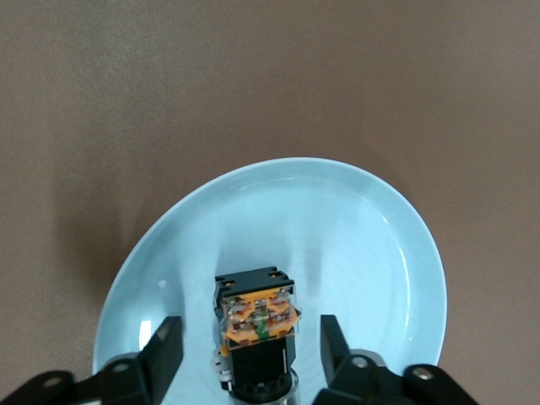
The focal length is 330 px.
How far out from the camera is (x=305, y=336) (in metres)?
0.18

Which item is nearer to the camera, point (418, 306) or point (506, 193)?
point (418, 306)

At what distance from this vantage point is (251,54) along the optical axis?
157 mm

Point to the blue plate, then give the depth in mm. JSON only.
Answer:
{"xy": [371, 245], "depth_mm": 186}

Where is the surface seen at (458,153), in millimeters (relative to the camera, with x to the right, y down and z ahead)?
(116, -33, 203)

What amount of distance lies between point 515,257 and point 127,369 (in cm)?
25.3

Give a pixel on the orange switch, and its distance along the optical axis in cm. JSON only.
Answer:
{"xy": [257, 316], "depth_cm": 14.1}

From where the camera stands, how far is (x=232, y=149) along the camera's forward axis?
160mm

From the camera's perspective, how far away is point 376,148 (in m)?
0.18

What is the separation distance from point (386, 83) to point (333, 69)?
0.108 feet

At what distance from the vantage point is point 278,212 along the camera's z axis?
166mm

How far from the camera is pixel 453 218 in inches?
8.19

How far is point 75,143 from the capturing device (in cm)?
13.9

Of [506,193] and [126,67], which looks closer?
[126,67]

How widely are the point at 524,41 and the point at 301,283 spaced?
0.21m

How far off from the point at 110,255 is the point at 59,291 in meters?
0.03

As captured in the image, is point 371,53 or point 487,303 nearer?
point 371,53

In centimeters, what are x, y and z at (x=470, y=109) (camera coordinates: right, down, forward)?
(12.3, -6.0, 20.1)

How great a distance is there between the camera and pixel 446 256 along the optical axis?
0.689 ft
